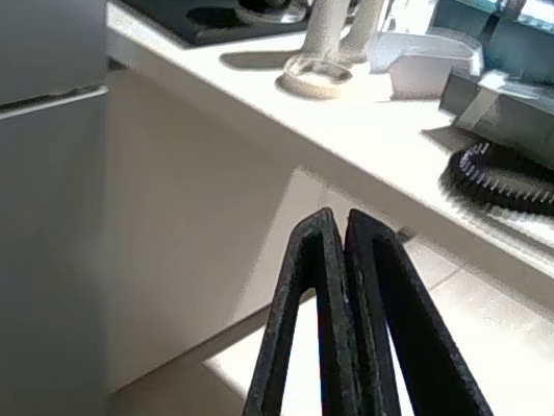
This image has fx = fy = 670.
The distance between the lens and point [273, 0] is 86 centimetres.
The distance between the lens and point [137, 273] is 109 centimetres.
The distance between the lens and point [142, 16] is 85 centimetres.
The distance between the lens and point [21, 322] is 85 centimetres.
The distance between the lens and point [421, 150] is 66 centimetres.
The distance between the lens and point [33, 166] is 76 centimetres.
